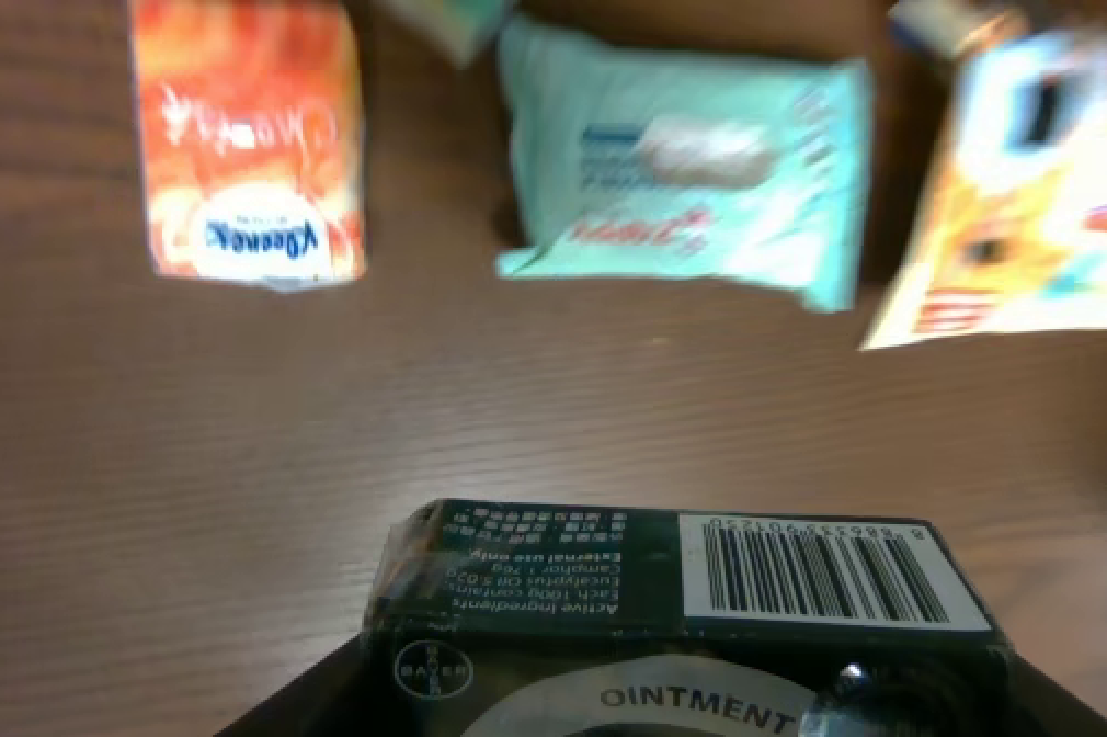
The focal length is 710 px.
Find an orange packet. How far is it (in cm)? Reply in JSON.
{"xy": [246, 64], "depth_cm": 18.6}
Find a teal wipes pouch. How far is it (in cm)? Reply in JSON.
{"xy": [689, 154], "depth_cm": 21.8}
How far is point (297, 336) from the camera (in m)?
0.228
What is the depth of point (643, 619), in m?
0.066
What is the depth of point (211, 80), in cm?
18.4
